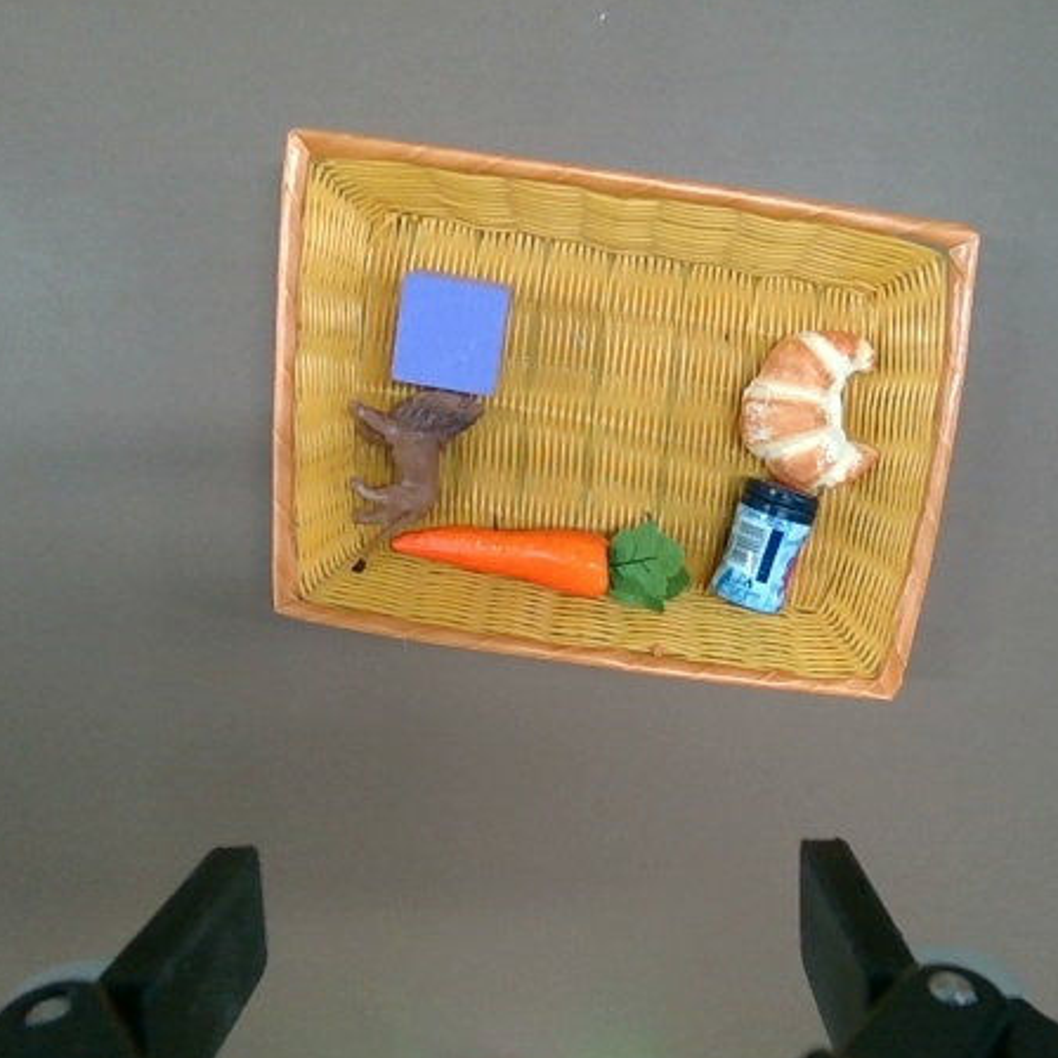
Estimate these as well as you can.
the yellow basket @ [655, 289] width across = 39.4 centimetres.
